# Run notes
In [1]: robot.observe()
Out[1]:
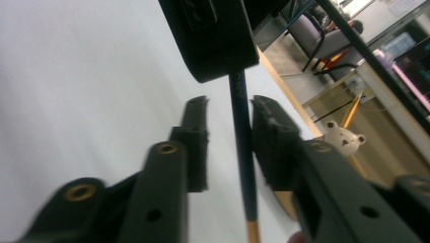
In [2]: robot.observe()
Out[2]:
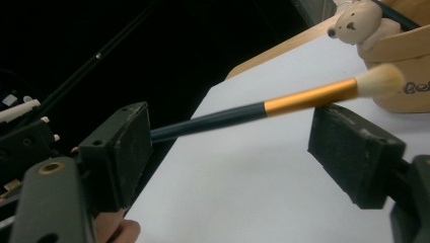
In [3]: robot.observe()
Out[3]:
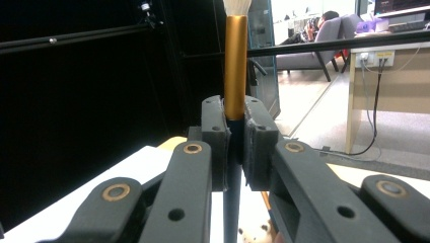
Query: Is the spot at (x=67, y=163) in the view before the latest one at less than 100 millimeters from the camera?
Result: yep
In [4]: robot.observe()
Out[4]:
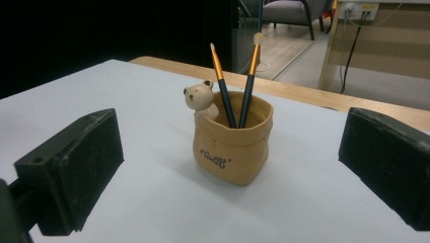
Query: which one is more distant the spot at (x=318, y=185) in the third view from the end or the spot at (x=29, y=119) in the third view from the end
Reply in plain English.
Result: I'd go with the spot at (x=29, y=119) in the third view from the end.
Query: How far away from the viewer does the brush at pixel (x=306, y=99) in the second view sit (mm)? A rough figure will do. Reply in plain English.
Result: The depth is 94 millimeters.
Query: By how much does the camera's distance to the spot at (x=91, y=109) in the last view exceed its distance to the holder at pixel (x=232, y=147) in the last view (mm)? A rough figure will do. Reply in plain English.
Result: The gap is 180 millimeters.
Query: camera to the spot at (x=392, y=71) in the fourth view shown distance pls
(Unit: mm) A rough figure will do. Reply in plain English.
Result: Estimated at 1230 millimeters.
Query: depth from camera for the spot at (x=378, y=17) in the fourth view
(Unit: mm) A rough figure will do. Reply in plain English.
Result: I'd estimate 1139 millimeters.
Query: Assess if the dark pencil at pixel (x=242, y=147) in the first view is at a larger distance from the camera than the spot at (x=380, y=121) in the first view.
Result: nope
